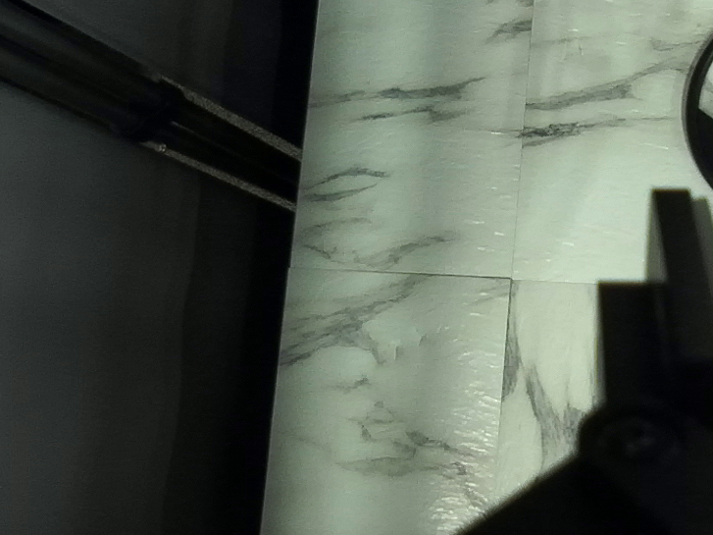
How far off is the surface at (425, 103) from whoever took this picture? Report lengths in inches. Leave out the unit. 29.0
In three-dimensional space, how far apart are the surface at (425, 103) and the surface at (222, 222)? Report lengths in inches. Leave out the unit. 9.0
I want the depth gap: how far behind the surface at (658, 254) is the surface at (269, 273)? Report lengths in inches. Leave out the unit. 32.0
Let me know whether the surface at (367, 118) is farther from the camera than 70 inches. Answer yes or no. No.
hey which is further back, the surface at (269, 409) or the surface at (222, 222) surface at (222, 222)
